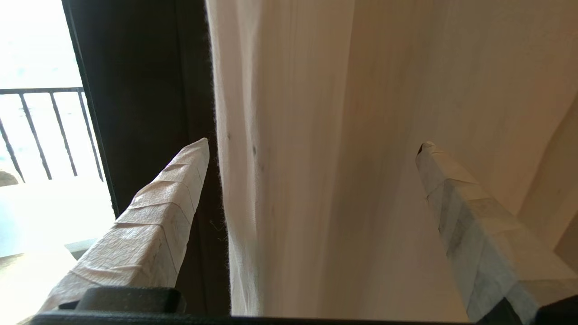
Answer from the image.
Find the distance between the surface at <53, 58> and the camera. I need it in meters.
1.49 metres

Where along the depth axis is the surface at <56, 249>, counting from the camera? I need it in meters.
1.41 metres

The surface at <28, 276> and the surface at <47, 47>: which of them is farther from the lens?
The surface at <47, 47>

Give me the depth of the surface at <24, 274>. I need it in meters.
1.27 metres

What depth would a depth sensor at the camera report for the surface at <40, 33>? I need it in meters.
1.44 metres

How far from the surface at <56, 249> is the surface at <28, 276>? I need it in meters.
0.16 metres

